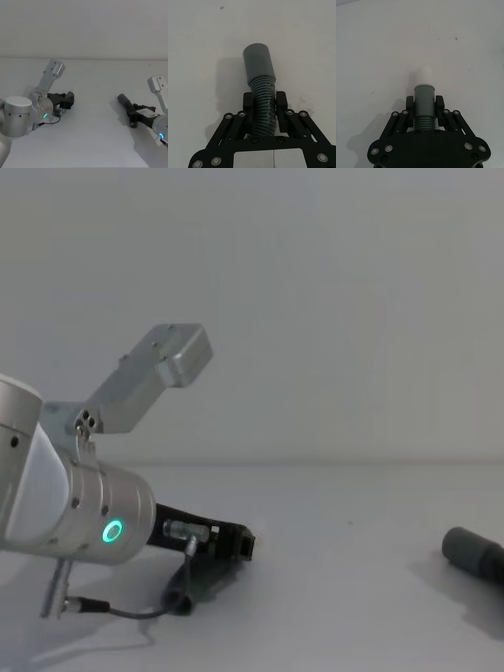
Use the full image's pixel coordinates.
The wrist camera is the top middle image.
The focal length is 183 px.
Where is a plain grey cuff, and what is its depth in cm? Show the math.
Pixel: (257, 62)
Edge pixels: (244, 65), (271, 60)
Span in pixels = √((271 - 244)² + (65 - 60)²) = 27 px
Actual span ≈ 2.7 cm
Depth = focal length × actual span / span in pixels = 183 × 2.7 / 27 = 18.3 cm
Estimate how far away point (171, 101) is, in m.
0.180
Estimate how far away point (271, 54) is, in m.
0.200
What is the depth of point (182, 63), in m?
0.198
